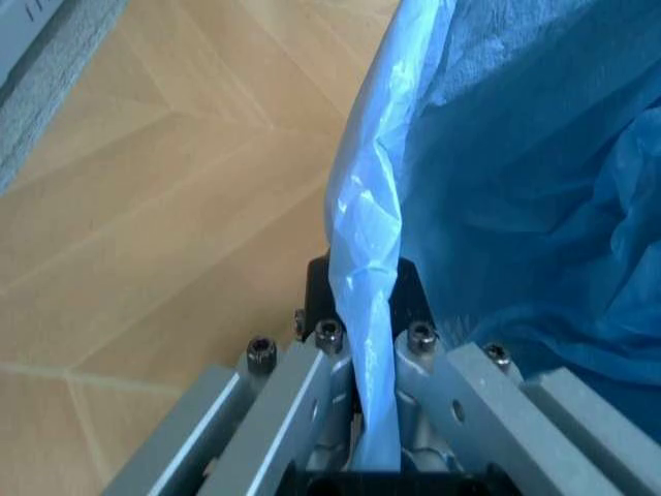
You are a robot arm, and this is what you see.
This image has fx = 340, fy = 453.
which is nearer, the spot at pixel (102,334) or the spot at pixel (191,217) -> The spot at pixel (102,334).
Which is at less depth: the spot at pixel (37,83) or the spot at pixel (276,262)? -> The spot at pixel (276,262) is nearer the lens.
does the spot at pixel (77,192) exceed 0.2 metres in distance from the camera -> Yes.
